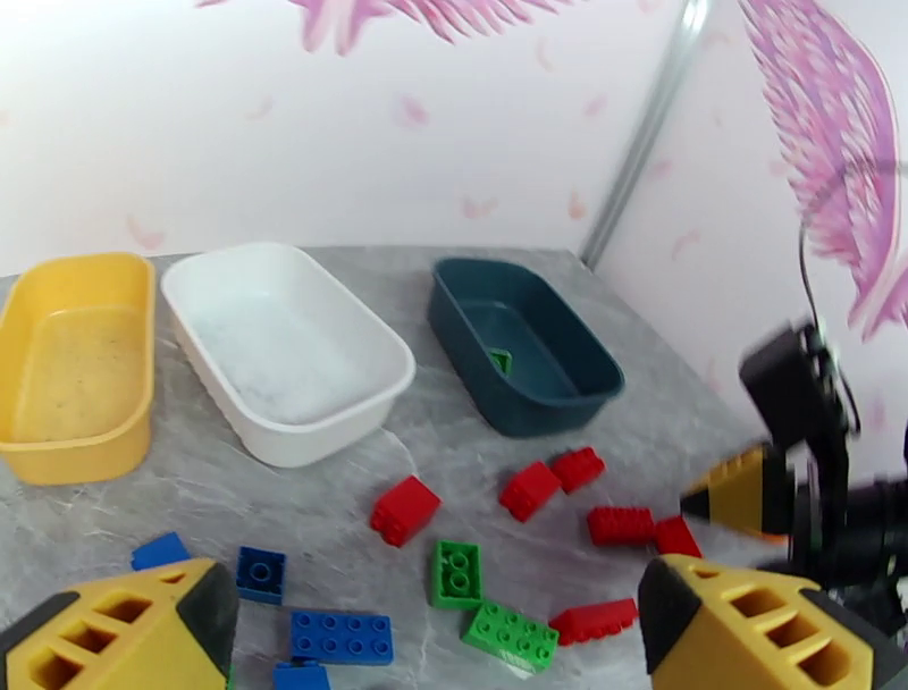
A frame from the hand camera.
[request] As the gripper's camera sees it, which way, up or down, to aim at the blue bricks @ [341, 636]?
[reply] Down.
[request] Determine if the blue bricks @ [341, 636] is positioned left of the end effector. Write 1 for yes and 0 for no.
[reply] 1
[request] I'd like the distance from the camera to the blue bricks @ [341, 636]. In meters, please.
[reply] 0.252 meters.
